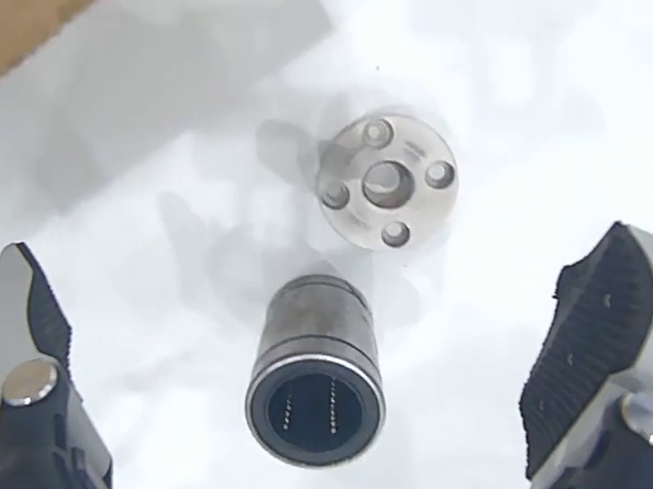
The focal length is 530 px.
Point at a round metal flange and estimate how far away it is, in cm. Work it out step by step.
Pixel: (387, 180)
Edge pixels: (318, 181), (457, 181)
Span in the image = 457 - 318 = 139 px
Real span ≈ 5.7 cm
Distance = focal length × real span / span in the image = 530 × 5.7 / 139 = 21.7 cm
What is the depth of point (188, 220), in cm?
24.7
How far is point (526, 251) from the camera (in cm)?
23.9
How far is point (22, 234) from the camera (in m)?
0.255
